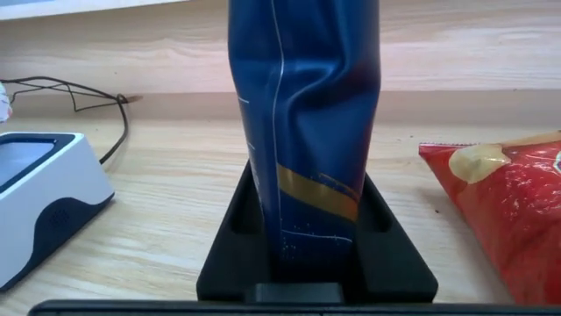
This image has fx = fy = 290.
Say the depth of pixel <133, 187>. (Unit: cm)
About 28.9 centimetres.
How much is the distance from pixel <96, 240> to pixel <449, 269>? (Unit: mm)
It comes to 260 millimetres.
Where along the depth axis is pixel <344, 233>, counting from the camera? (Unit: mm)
Around 72 millimetres.
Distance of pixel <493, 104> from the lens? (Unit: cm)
Around 37.7 centimetres.
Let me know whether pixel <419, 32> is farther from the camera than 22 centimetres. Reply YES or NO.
YES
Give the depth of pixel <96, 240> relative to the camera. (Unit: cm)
It's roughly 22.9 centimetres from the lens.
